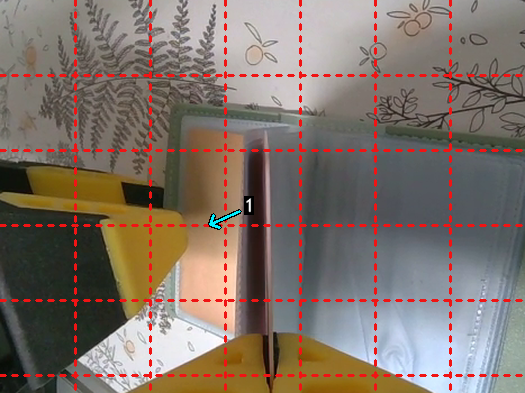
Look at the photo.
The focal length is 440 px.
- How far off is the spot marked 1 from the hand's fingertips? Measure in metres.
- 0.102 m
